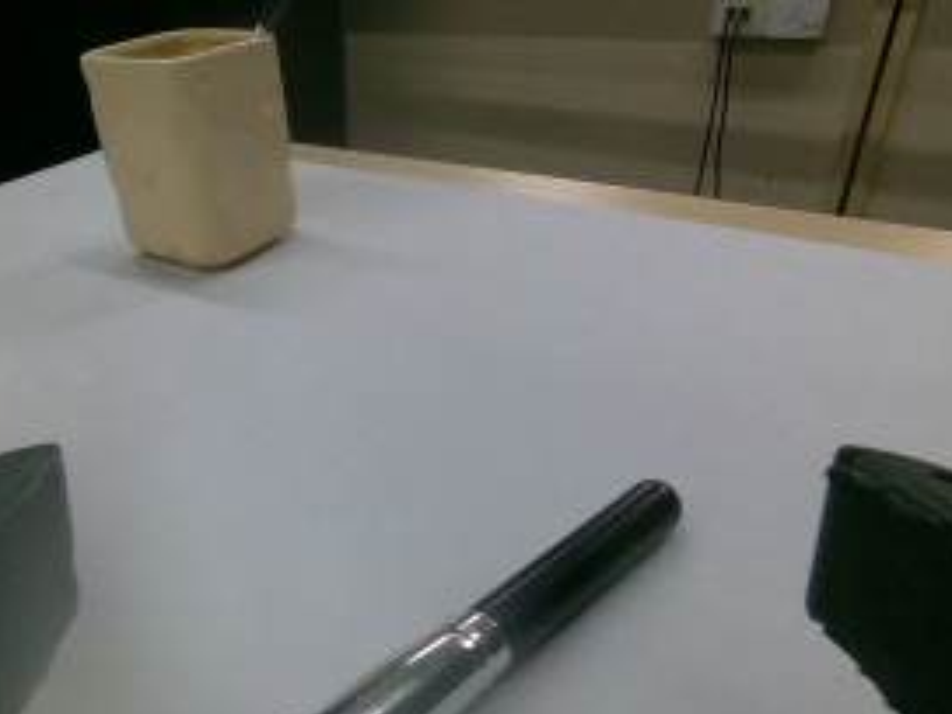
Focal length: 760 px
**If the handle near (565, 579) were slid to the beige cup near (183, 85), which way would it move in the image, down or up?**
up

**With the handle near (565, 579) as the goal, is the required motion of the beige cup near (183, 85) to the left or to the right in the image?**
right

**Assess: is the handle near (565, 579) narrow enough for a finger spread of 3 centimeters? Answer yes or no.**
yes

